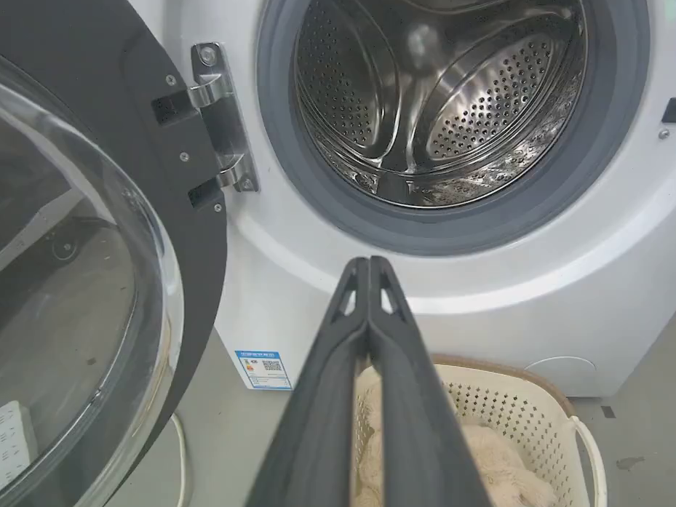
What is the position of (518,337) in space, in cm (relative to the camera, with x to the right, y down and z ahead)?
(23.9, 11.3, 45.1)

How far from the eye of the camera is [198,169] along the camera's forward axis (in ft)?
1.031

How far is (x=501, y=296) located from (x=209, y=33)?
0.409 metres

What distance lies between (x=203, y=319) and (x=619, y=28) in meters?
0.439

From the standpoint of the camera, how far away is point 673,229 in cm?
31.6

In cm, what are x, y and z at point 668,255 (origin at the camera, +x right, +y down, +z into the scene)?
(35.4, 0.3, 33.5)

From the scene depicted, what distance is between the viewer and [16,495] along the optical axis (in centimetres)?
26.1

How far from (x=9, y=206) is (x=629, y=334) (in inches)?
24.43

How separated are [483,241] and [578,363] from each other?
262 millimetres

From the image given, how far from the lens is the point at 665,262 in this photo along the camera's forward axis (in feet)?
1.117

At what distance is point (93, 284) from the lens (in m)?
0.285

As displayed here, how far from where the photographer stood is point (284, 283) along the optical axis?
1.480 ft

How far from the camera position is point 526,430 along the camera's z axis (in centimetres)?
48.5

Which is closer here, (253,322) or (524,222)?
(524,222)

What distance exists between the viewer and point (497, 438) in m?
0.433

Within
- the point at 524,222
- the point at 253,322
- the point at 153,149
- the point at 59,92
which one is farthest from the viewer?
the point at 253,322

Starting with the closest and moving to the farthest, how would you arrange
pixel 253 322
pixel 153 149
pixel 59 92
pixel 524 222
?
pixel 59 92 < pixel 153 149 < pixel 524 222 < pixel 253 322

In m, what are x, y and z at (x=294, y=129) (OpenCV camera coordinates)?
(-0.042, -0.118, 0.344)

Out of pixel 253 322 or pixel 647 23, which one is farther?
pixel 253 322

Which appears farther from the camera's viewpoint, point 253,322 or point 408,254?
point 253,322

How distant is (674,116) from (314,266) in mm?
397

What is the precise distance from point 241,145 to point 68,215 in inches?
6.32

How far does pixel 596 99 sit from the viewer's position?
290mm
